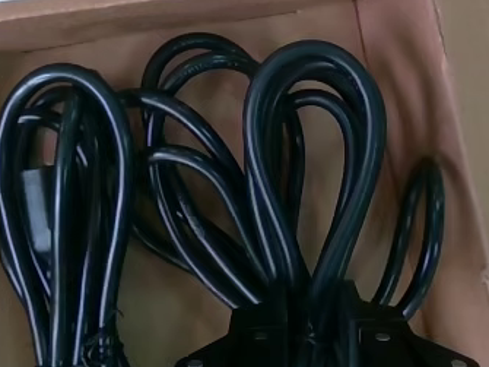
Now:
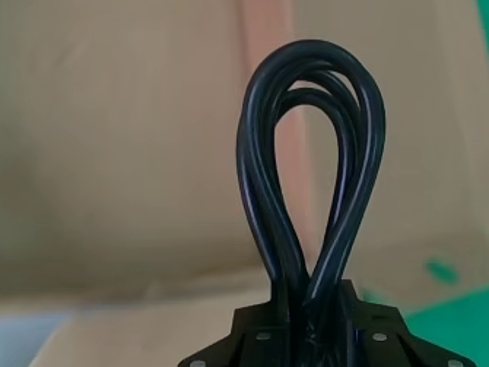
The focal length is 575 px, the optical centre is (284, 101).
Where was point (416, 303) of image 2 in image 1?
out of view
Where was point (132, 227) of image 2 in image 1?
out of view
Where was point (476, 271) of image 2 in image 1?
out of view
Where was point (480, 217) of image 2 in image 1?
out of view
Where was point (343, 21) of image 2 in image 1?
out of view
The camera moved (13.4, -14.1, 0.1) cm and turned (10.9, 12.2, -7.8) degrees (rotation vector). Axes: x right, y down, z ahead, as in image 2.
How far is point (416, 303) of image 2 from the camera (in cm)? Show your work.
Same point in image 1: out of view, so can't triangulate
Depth by eye ≈ 33.2 cm
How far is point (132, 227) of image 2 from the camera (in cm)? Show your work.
Same point in image 1: out of view, so can't triangulate
Depth by eye ≈ 33.2 cm
